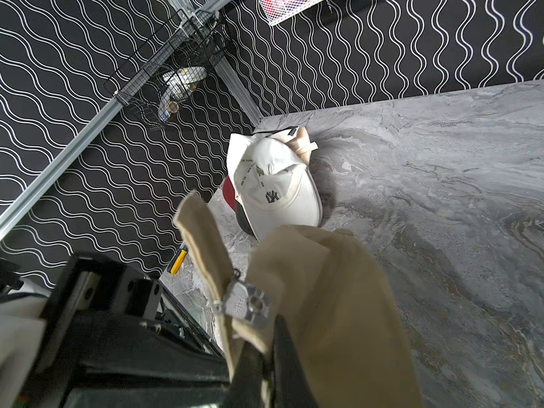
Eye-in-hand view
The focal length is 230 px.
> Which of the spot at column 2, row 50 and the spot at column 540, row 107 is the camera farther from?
spot at column 2, row 50
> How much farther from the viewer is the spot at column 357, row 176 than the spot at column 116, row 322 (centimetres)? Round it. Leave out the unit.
43
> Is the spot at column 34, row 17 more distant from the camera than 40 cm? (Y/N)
Y
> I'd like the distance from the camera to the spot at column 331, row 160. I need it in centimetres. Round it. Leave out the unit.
62
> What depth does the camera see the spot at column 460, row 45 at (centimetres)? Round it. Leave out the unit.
48
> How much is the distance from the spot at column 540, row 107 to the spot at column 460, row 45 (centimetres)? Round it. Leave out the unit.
19
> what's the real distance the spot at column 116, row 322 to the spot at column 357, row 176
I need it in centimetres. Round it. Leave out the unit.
53
